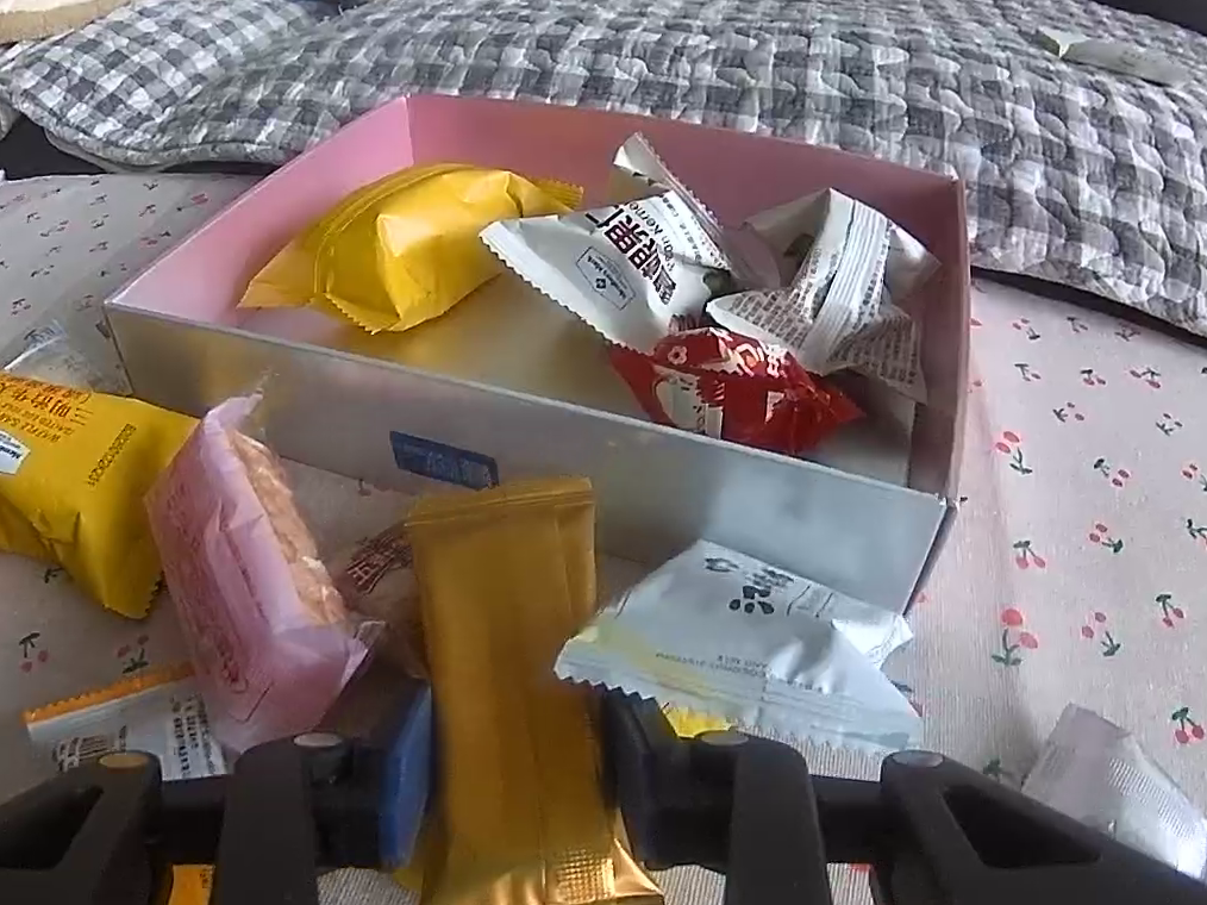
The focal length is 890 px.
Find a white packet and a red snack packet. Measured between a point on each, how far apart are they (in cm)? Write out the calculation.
White packet: at (727, 636), depth ≈ 14.9 cm
Red snack packet: at (720, 384), depth ≈ 21.9 cm
Difference across the image ≈ 5.5 cm
Depth difference = 21.9 − 14.9 = 7.0 cm
Distance = √(difference across the image² + depth difference²) = √(5.5² + 7.0²) = 8.9 cm
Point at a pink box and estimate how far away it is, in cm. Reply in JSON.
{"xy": [476, 389], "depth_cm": 21.1}
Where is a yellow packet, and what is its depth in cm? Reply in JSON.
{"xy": [20, 465], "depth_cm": 21.9}
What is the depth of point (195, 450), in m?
0.206
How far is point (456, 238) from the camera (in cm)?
29.5
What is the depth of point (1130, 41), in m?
0.488
